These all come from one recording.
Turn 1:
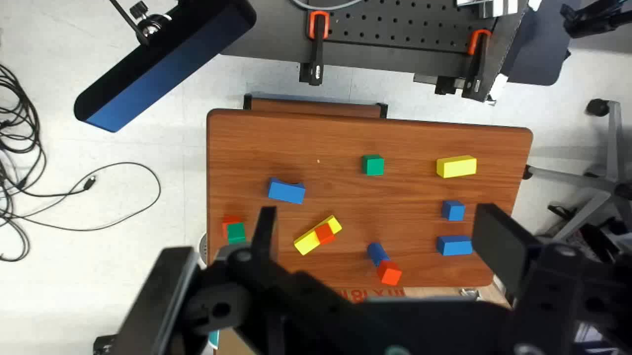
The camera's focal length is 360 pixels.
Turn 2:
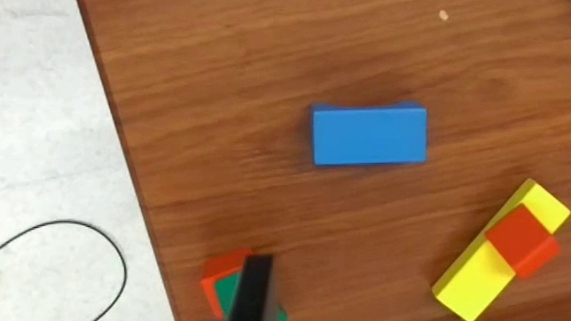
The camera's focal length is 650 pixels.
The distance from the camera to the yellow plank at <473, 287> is 385 millimetres.
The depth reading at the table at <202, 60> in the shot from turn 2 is 379 millimetres.
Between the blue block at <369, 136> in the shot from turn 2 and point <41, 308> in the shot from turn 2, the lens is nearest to the blue block at <369, 136> in the shot from turn 2.
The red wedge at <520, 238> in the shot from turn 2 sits 365 millimetres from the camera.
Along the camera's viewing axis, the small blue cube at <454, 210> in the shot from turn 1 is 693 millimetres out.
